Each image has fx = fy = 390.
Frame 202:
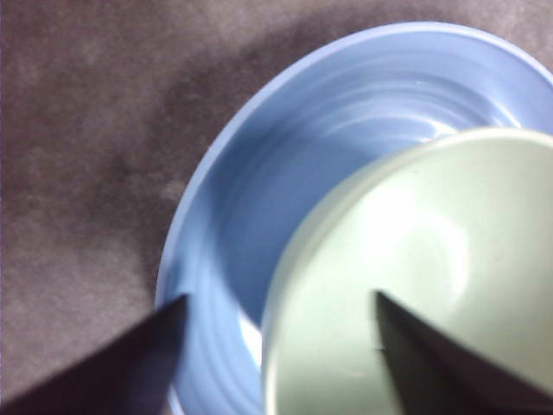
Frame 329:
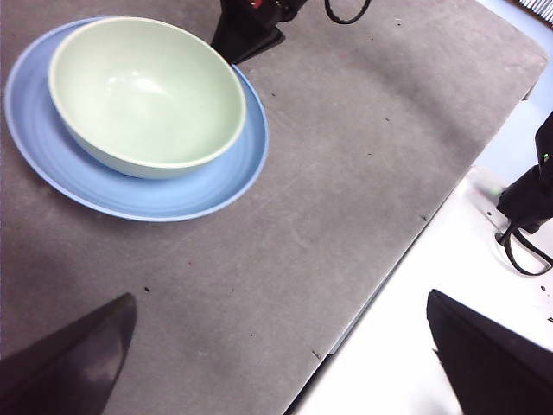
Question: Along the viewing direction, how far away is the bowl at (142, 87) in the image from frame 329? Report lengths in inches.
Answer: 15.2

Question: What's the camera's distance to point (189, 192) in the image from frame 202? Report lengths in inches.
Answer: 4.8

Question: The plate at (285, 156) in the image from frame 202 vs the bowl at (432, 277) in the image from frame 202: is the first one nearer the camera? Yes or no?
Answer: yes

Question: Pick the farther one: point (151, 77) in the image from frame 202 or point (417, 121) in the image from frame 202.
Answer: point (417, 121) in the image from frame 202

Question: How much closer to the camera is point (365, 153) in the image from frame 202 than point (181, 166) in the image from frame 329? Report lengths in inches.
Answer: 6.6

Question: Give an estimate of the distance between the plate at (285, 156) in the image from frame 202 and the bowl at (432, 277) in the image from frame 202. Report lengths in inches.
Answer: 3.3

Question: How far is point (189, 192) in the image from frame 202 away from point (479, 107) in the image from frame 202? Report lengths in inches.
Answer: 4.7

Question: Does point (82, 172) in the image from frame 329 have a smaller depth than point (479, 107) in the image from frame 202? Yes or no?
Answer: no

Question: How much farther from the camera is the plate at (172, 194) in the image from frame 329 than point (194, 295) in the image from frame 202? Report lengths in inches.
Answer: 9.0

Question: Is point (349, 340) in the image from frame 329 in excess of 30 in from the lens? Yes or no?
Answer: no

